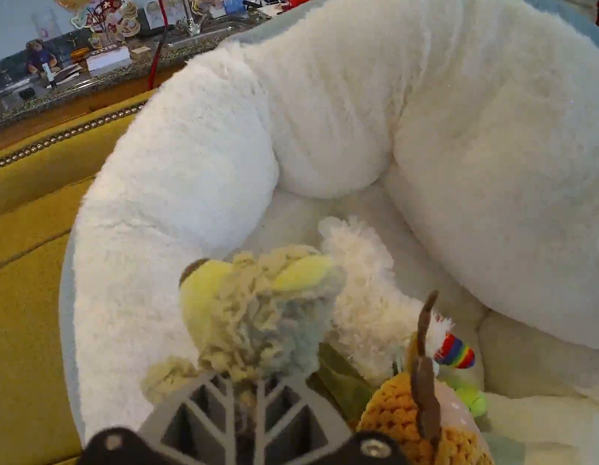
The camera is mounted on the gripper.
(1) Which one is closer to the lens, pixel (415, 171) or pixel (550, 230), in this image?
1. pixel (550, 230)
2. pixel (415, 171)
Solution: 1
(2) Which one is closer to the lens, pixel (138, 212) or pixel (372, 370), in this image?
1. pixel (372, 370)
2. pixel (138, 212)
Solution: 2
(3) Which one is closer to the lens, pixel (343, 377) or pixel (42, 41), in this image?
1. pixel (343, 377)
2. pixel (42, 41)
Solution: 1
(4) So how far is pixel (550, 230) from pixel (42, 41)?
1. 48.0 in
2. 71.1 in
Solution: 2
(5) Guess how far pixel (4, 38) is from the lens.
1. 48.0 in
2. 82.8 in
Solution: 1
(6) How far are pixel (138, 212) and pixel (4, 38) from each other?
1. 66.5 in
2. 94.8 in
Solution: 1
(7) How long would a straight line from pixel (372, 370) to pixel (415, 171) be?
1. 6.2 in
2. 3.2 in
3. 1.6 in
Solution: 1
